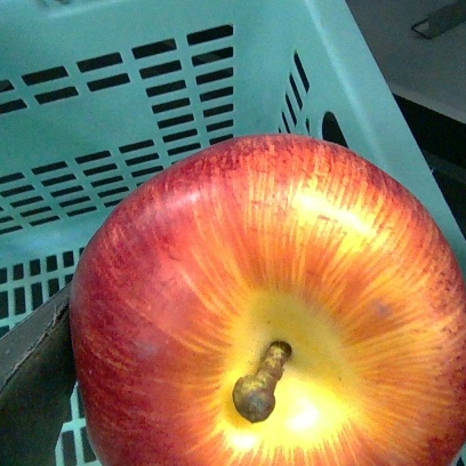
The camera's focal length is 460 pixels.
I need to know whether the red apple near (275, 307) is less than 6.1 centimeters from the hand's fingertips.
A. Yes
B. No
A. Yes
